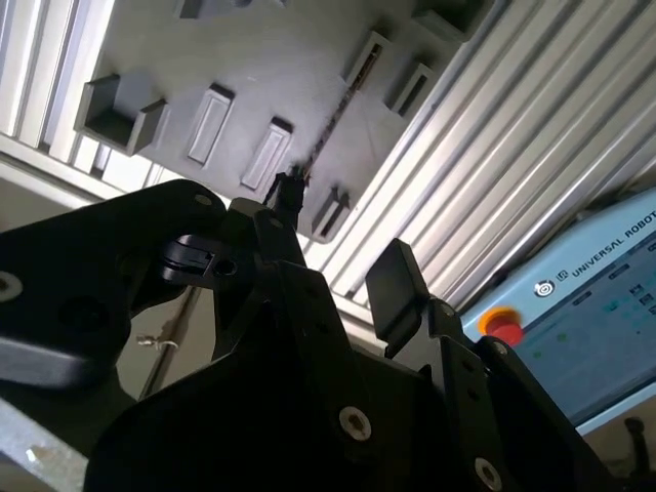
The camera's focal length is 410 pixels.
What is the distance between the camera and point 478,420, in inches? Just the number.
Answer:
3.0
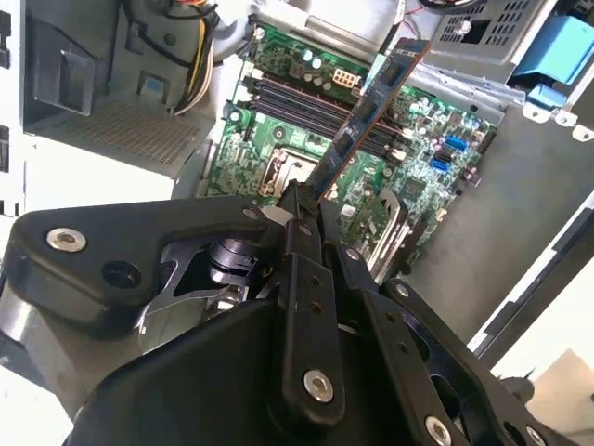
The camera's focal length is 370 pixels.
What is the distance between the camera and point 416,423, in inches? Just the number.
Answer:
2.5
